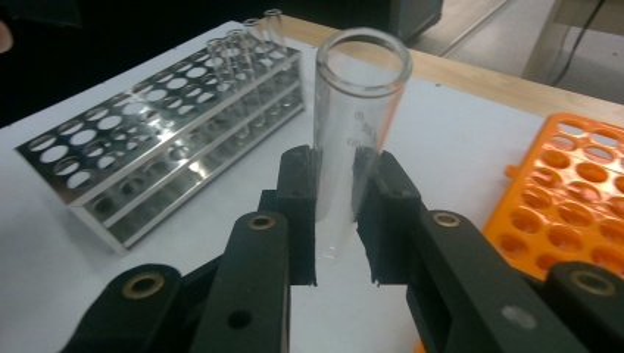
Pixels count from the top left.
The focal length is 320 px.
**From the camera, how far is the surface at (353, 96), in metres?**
0.062 m

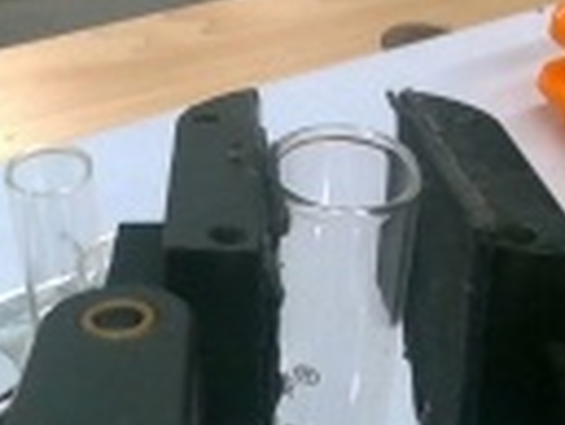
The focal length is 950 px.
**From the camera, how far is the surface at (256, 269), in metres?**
0.083 m

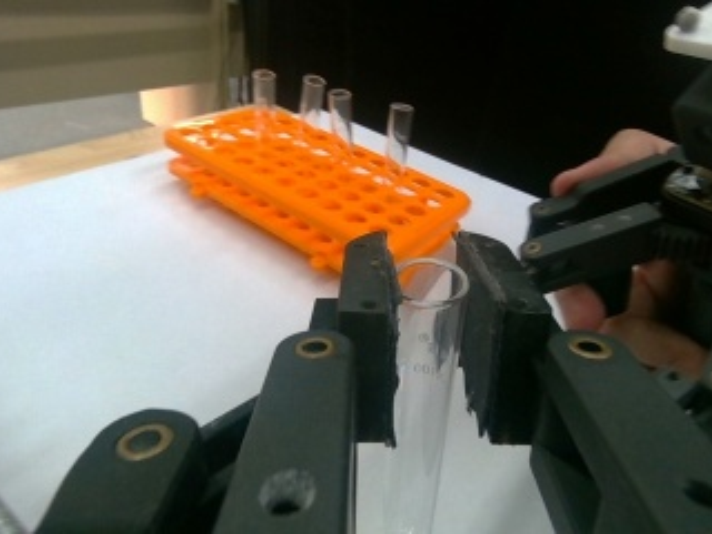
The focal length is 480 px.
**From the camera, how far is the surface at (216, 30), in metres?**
1.694 m

